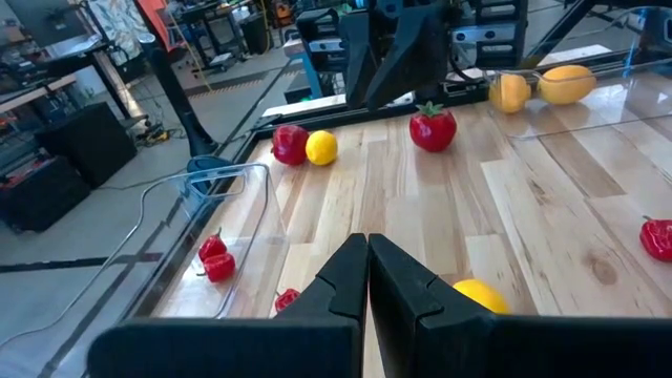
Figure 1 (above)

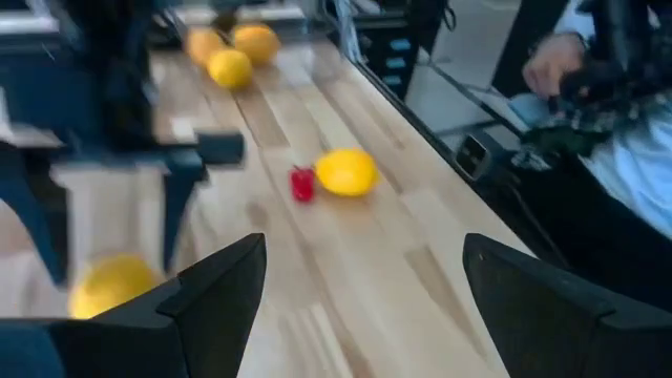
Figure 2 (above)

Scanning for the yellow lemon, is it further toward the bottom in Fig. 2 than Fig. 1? yes
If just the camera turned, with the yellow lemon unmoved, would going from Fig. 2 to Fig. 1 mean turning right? no
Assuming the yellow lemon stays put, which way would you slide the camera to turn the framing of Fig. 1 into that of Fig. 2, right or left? right
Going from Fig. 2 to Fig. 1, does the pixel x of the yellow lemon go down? no
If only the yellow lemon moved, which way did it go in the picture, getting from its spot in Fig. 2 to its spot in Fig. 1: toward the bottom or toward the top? toward the top
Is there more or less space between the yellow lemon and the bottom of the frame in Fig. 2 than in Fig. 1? less
